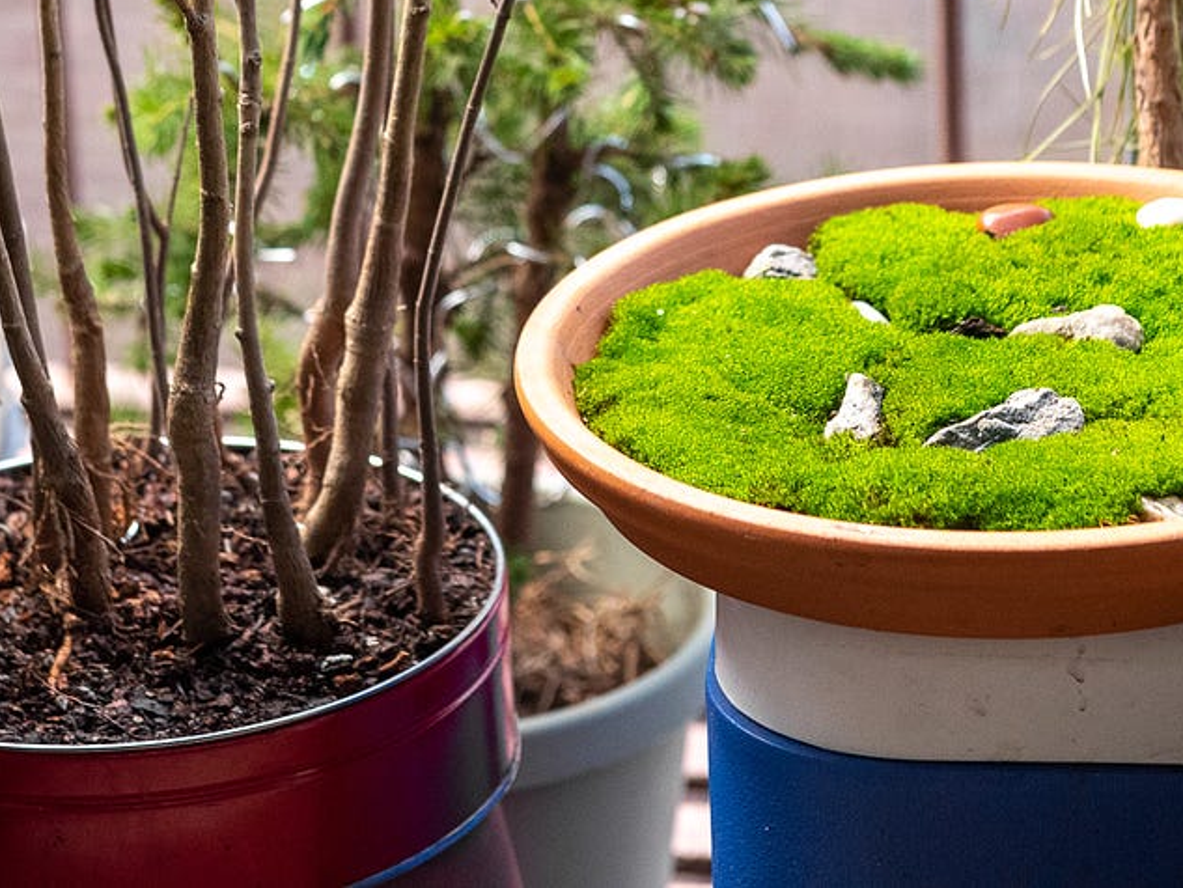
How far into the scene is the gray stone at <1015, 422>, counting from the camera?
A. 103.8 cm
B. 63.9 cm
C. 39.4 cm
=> A
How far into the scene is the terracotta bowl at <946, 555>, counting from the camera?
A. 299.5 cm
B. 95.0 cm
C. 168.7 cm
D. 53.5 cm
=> B
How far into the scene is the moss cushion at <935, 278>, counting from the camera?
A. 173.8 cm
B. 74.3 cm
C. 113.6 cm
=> C
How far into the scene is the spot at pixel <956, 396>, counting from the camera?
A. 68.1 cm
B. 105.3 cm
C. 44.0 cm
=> B
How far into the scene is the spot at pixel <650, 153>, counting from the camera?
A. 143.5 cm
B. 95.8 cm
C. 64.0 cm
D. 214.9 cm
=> A
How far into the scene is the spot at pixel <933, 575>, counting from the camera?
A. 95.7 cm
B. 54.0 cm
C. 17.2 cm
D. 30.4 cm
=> A
